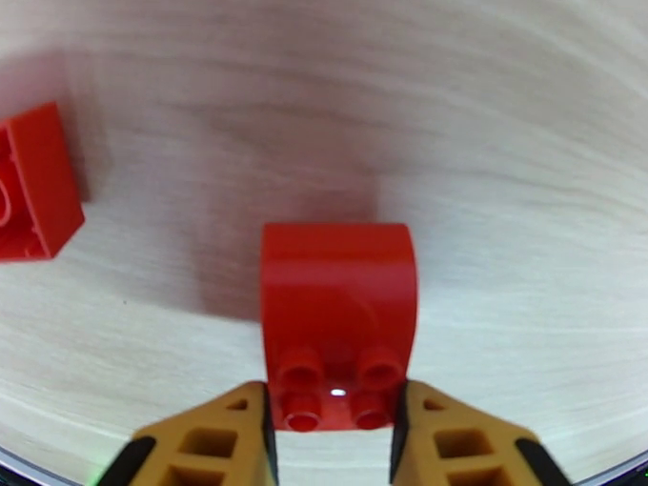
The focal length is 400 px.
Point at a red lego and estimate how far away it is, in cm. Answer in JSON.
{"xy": [337, 283], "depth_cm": 7.6}
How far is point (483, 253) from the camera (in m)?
0.106
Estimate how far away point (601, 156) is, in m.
0.097
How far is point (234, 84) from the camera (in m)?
0.081
